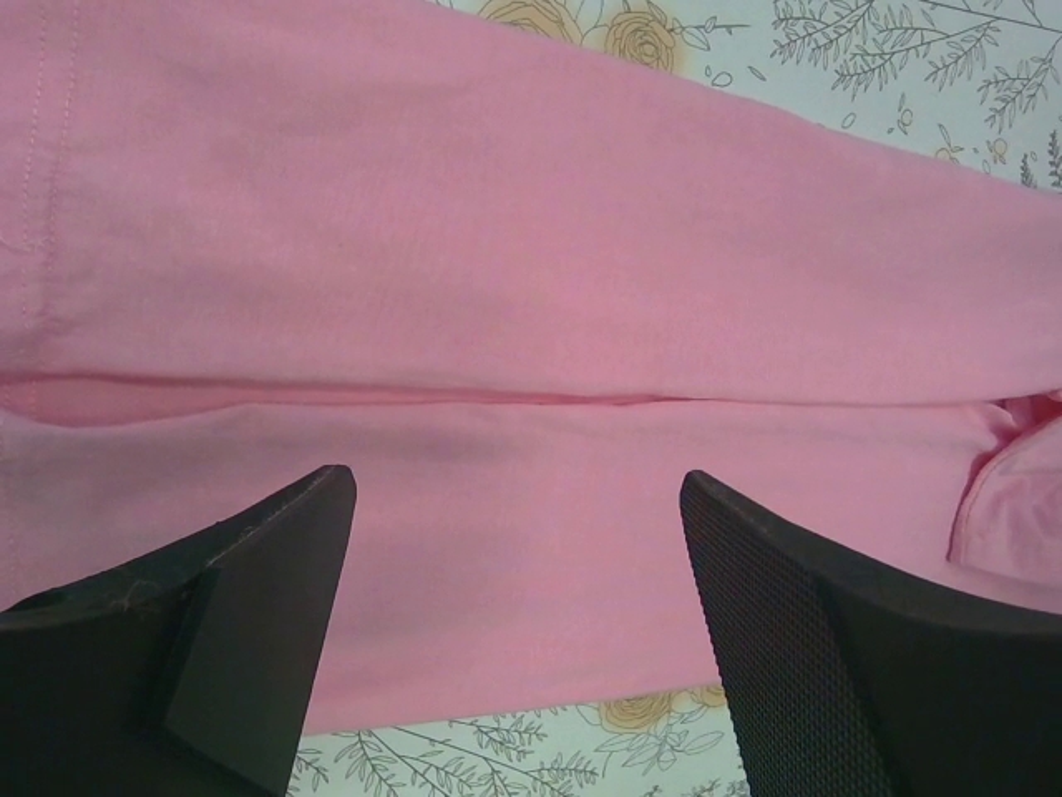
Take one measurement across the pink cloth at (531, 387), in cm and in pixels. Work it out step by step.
Real span ≈ 23.4 cm
Opposite edges: (531, 37), (531, 706)
Apparent span = 706 - 37 = 669 px
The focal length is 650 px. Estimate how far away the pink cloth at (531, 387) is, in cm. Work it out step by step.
Distance = focal length × real span / apparent span = 650 × 23.4 / 669 = 22.7 cm
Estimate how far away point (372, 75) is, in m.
0.188
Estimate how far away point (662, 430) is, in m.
0.244
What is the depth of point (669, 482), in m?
0.249
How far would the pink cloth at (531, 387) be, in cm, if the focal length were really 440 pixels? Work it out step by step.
Distance = focal length × real span / apparent span = 440 × 23.4 / 669 = 15.4 cm
